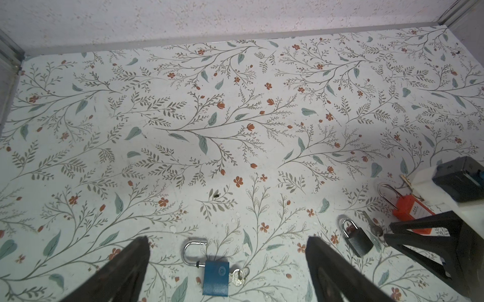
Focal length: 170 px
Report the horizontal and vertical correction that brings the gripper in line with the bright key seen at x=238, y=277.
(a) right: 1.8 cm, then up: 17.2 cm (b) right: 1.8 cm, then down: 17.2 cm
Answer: (b)
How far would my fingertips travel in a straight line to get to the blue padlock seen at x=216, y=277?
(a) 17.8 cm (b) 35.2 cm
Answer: (a)
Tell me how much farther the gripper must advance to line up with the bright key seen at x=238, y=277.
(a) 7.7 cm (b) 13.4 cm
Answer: (a)
